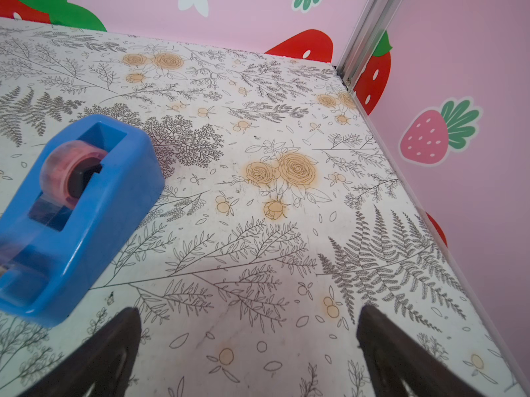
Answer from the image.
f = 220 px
Relative to the gripper's current aim, how far over and up or down is the blue tape dispenser at (90, 189)? In centimetres, please. Digits only. Use signs: + is right and up. Answer: (-9, 3)
How far must the end effector move forward until its tips are level with the blue tape dispenser at (90, 189)? In centimetres, please. Digits only. Answer: 5
